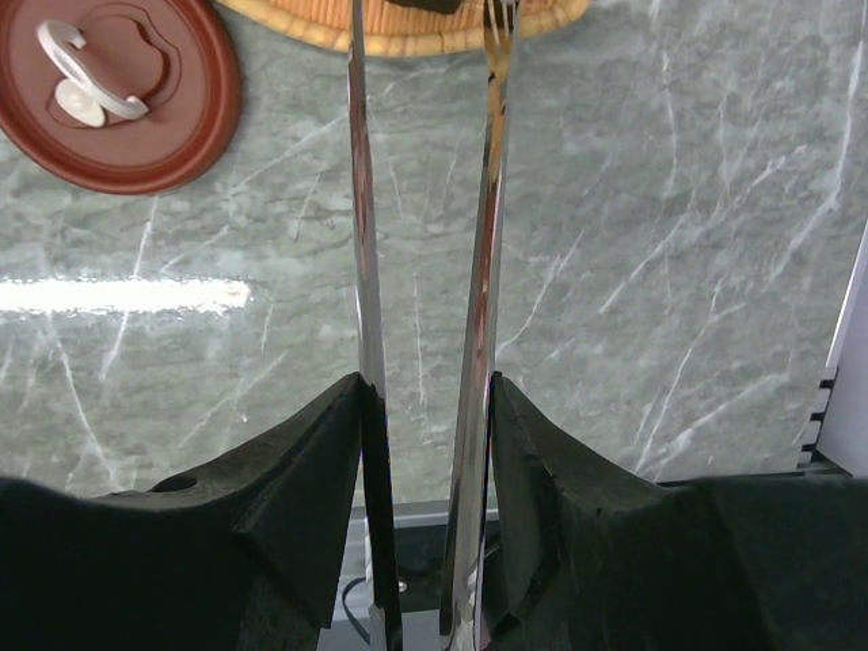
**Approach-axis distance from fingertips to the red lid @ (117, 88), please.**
163mm

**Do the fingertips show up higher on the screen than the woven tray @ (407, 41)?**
nope

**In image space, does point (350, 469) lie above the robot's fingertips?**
nope

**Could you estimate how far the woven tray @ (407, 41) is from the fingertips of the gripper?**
192mm

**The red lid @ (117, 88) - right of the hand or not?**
nope

